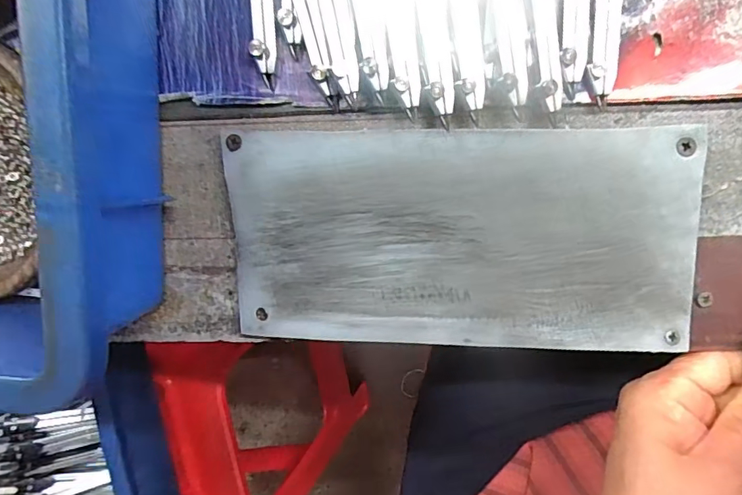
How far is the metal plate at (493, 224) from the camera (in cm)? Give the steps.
Edges: (233, 230), (699, 230)
Actual span ≈ 20.2 cm
Span in the image = 699 - 233 = 466 px
Focal length ≈ 500 px
Depth = focal length · actual span / span in the image = 500 · 20.2 / 466 = 21.7 cm
